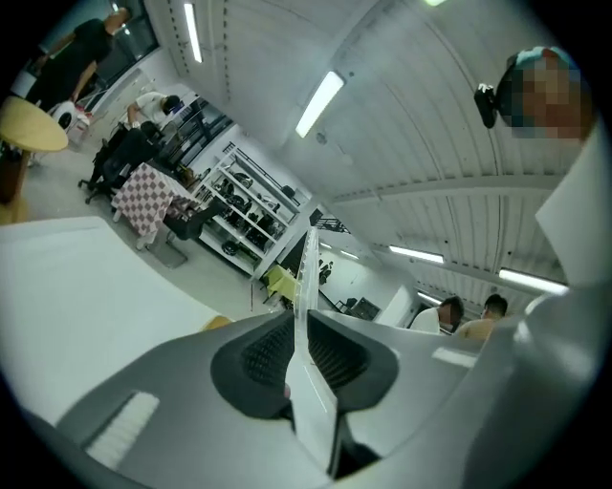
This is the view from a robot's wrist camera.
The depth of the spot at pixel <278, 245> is 338 cm.
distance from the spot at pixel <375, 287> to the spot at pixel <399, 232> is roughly 244 cm
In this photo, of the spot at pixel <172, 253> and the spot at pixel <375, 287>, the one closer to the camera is the spot at pixel <172, 253>.
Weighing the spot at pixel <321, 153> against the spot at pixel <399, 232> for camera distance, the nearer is the spot at pixel <321, 153>.
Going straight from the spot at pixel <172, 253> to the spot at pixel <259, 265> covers 184 cm.
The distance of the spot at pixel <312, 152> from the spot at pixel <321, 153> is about 28 cm.
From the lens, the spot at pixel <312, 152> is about 282 cm away.
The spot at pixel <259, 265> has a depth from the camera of 320 cm.
